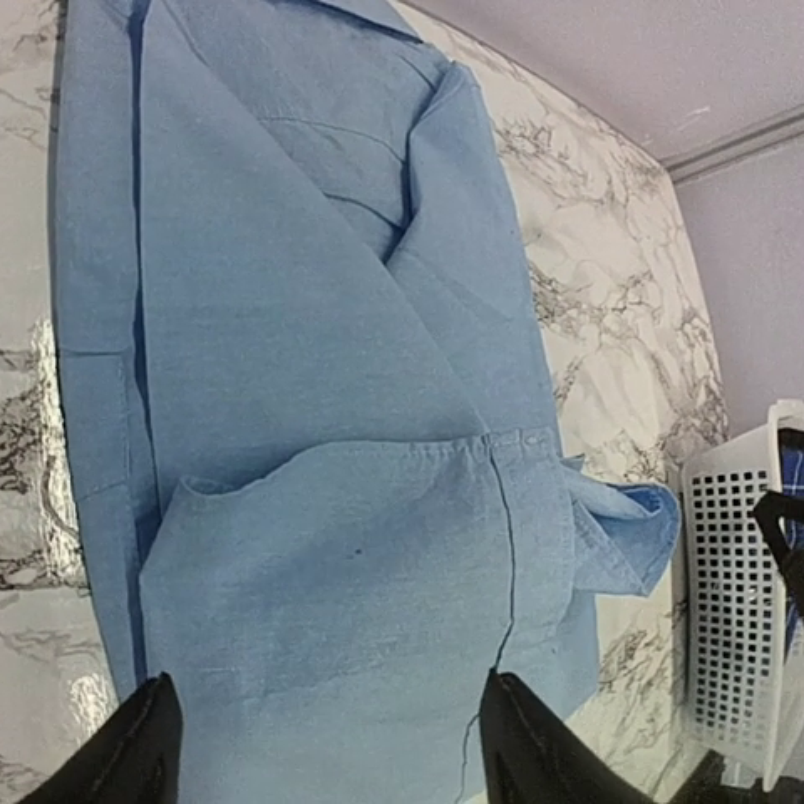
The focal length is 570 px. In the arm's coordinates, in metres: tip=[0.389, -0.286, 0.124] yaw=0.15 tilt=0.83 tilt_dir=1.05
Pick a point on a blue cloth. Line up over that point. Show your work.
Blue cloth: at (335, 515)
Where the gripper would land: (166, 624)
Offset right in the picture ≈ 0.060 m
Offset up in the picture ≈ 0.036 m
Picture right, in the arm's axes = (cos(yaw), sin(yaw)) = (cos(0.15), sin(0.15)) = (0.989, 0.149)
Picture up, in the arm's axes = (-sin(yaw), cos(yaw)) = (-0.149, 0.989)
Move = offset right × picture right + offset up × picture up = 0.060 × (0.989, 0.149) + 0.036 × (-0.149, 0.989) = (0.054, 0.045) m
Target = tip + move = (0.389, -0.286) + (0.054, 0.045) = (0.443, -0.241) m
Length of the move = √(0.054² + 0.045²) = 0.070 m
Lined up before the move (within 0.02 m)? 0.070 ≥ 0.02, so no
